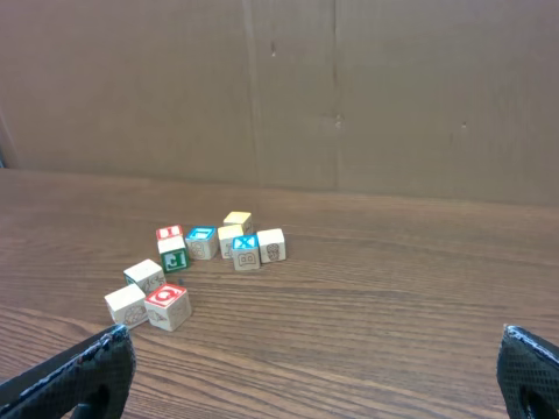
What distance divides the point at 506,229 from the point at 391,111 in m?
0.235

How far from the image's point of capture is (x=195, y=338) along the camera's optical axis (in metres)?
0.363

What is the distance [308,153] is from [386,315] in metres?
0.349

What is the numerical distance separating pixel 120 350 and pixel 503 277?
412mm

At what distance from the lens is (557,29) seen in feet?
1.444

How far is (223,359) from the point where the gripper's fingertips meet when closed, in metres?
0.265

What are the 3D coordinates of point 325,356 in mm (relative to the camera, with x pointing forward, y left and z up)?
(324, -40, -127)

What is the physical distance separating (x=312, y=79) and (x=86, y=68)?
0.451 meters

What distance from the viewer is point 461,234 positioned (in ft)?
1.578

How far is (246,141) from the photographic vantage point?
677mm

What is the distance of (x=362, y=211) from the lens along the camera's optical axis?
57.0 centimetres

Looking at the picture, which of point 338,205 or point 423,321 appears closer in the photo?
point 423,321

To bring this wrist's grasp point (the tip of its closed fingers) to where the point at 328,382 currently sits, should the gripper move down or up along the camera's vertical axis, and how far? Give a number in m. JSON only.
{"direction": "down", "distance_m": 0.104}

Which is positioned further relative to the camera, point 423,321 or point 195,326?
point 195,326

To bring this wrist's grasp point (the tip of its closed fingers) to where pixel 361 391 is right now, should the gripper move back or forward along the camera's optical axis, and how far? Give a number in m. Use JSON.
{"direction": "forward", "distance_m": 0.194}

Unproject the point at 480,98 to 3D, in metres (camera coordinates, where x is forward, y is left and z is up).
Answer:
(0.505, -0.283, 0.157)

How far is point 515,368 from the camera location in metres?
0.082

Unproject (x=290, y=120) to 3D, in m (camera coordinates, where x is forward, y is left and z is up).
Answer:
(0.629, -0.020, 0.148)

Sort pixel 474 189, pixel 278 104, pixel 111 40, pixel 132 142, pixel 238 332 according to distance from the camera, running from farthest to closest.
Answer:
pixel 132 142
pixel 111 40
pixel 278 104
pixel 474 189
pixel 238 332

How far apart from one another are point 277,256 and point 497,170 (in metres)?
0.352

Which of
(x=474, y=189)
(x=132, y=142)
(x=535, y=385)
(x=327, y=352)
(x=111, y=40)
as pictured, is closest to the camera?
(x=535, y=385)

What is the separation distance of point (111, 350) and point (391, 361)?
0.275 meters

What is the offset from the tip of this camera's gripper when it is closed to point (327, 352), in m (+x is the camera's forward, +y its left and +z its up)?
(0.233, -0.034, -0.090)

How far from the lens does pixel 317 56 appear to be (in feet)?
1.871

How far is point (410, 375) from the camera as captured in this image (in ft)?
0.971

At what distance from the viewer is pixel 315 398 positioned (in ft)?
0.945
